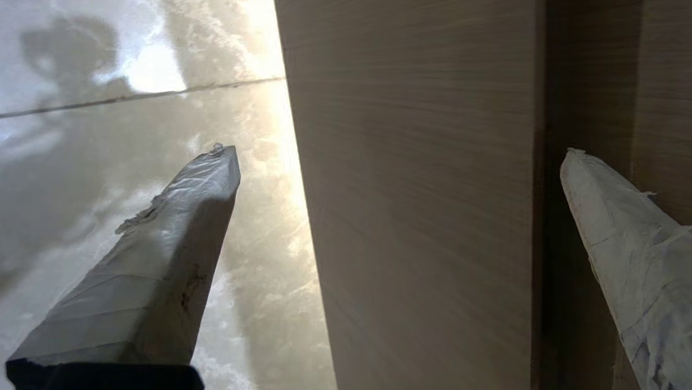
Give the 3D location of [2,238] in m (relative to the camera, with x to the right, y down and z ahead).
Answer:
(-0.372, 0.046, 0.480)

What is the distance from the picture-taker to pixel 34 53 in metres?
0.45

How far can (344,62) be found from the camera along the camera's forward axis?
0.772 feet

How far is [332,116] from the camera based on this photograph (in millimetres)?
271

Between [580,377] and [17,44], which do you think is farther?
[17,44]

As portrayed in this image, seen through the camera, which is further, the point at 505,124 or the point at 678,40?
the point at 505,124

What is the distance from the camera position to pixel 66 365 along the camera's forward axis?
0.06 meters

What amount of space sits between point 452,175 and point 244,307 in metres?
0.50

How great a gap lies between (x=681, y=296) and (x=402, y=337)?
196 millimetres

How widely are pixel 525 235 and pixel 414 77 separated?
80 mm

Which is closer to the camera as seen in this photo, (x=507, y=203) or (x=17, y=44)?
(x=507, y=203)

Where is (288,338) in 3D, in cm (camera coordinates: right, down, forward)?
(-8.6, 21.7, 65.4)

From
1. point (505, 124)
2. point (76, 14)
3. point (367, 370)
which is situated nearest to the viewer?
point (505, 124)

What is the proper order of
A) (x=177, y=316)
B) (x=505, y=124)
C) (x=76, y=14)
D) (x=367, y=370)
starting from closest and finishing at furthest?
(x=177, y=316) → (x=505, y=124) → (x=367, y=370) → (x=76, y=14)

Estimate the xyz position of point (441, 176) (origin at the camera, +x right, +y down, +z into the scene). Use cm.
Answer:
(4.0, -0.8, 17.8)

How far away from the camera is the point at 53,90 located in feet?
1.52

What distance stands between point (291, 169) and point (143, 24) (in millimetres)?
243

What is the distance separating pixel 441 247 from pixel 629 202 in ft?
0.34

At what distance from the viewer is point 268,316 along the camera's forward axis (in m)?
0.63

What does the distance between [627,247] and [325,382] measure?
701 millimetres

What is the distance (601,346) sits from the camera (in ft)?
0.47

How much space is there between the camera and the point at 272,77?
0.56 metres

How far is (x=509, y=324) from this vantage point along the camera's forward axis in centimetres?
16.5
